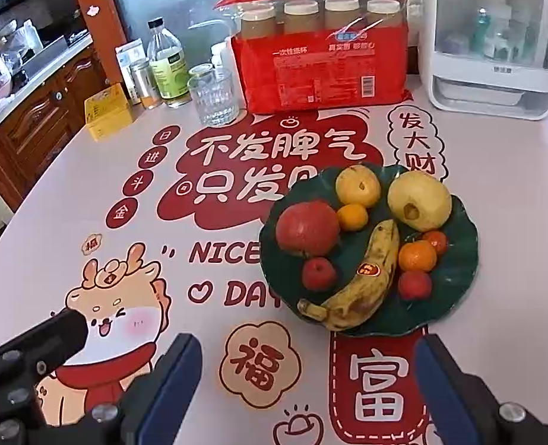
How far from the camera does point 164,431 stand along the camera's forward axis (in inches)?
3.33

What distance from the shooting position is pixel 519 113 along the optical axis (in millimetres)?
520

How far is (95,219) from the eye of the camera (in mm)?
529

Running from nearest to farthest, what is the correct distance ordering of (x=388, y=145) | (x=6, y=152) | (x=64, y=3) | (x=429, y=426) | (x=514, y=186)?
(x=429, y=426) < (x=514, y=186) < (x=388, y=145) < (x=6, y=152) < (x=64, y=3)

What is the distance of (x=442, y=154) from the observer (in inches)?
19.27

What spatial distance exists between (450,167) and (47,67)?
5.774 feet

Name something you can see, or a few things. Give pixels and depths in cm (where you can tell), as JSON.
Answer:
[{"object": "drinking glass", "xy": [214, 95]}, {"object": "dark green plate", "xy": [453, 273], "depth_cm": 32.9}, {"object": "white cabinet", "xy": [493, 41], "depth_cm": 44.8}, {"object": "spotted banana", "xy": [365, 277], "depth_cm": 32.5}, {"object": "large red apple", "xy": [308, 227], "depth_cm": 36.2}]

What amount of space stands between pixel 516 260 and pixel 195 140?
53.2cm

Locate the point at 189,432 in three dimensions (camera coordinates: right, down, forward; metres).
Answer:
(-0.083, 0.194, 0.292)

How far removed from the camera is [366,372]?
0.305 meters

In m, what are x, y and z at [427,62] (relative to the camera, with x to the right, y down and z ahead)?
(0.245, -0.267, 0.517)

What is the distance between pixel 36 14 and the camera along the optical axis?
1.637 meters

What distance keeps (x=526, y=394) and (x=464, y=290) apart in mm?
124

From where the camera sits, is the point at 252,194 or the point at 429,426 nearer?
the point at 429,426

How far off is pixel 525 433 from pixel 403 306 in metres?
0.274

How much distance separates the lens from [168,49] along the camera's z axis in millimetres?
660

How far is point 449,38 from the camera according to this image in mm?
467

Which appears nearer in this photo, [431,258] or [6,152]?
[431,258]
